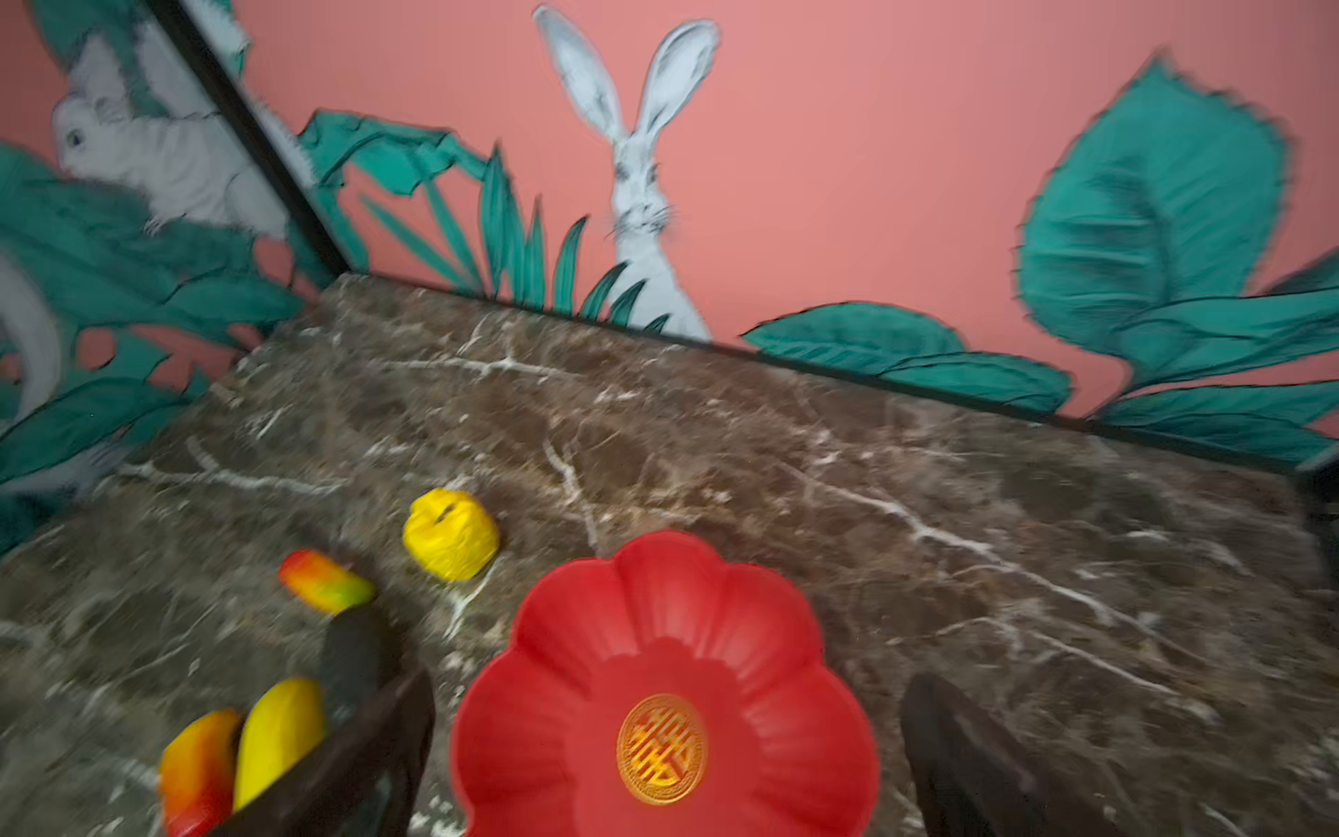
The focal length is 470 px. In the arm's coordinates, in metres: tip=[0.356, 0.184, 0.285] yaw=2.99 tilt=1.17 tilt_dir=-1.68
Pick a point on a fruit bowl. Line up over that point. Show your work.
Fruit bowl: at (657, 716)
Where the gripper would land: (698, 803)
Gap right in the image ≈ -0.025 m
Gap up in the image ≈ 0.047 m
Image right, in the arm's axes = (cos(yaw), sin(yaw)) = (cos(2.99), sin(2.99)) = (-0.989, 0.151)
Image up, in the arm's axes = (-sin(yaw), cos(yaw)) = (-0.151, -0.989)
Move = gap right × image right + gap up × image up = -0.025 × (-0.989, 0.151) + 0.047 × (-0.151, -0.989) = (0.018, -0.050) m
Goal = tip + move = (0.356, 0.184) + (0.018, -0.050) = (0.374, 0.134) m
Length of the move = √(0.018² + (-0.050)²) = 0.053 m
Lined up to begin with (within 0.02 m)? 0.053 ≥ 0.02, so no
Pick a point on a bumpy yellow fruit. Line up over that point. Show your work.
Bumpy yellow fruit: at (453, 538)
Where the gripper would land: (698, 803)
Gap right in the image ≈ -0.180 m
Gap up in the image ≈ 0.155 m
Image right, in the arm's axes = (cos(yaw), sin(yaw)) = (cos(2.99), sin(2.99)) = (-0.989, 0.151)
Image up, in the arm's axes = (-sin(yaw), cos(yaw)) = (-0.151, -0.989)
Move = gap right × image right + gap up × image up = -0.180 × (-0.989, 0.151) + 0.155 × (-0.151, -0.989) = (0.155, -0.180) m
Goal = tip + move = (0.356, 0.184) + (0.155, -0.180) = (0.511, 0.004) m
Length of the move = √(0.155² + (-0.180)²) = 0.238 m
Lined up to begin with (within 0.02 m)? 0.238 ≥ 0.02, so no
